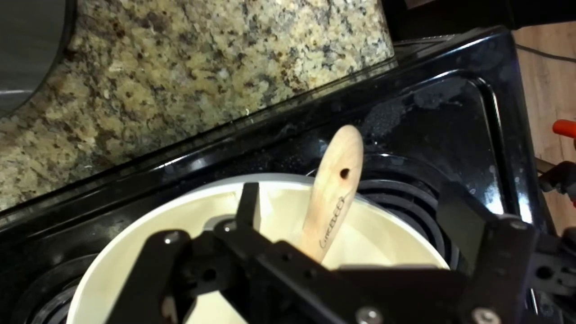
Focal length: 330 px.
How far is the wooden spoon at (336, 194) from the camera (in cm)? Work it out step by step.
True span: about 2.3 cm
Opposite edges: (312, 186), (353, 200)
Span in the image = sqrt((353 - 312)^2 + (200 - 186)^2) = 43 px
Distance = focal length * true span / span in the image = 330 * 2.3 / 43 = 17.7 cm
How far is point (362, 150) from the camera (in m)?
0.17
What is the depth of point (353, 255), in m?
0.27
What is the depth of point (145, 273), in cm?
9.1
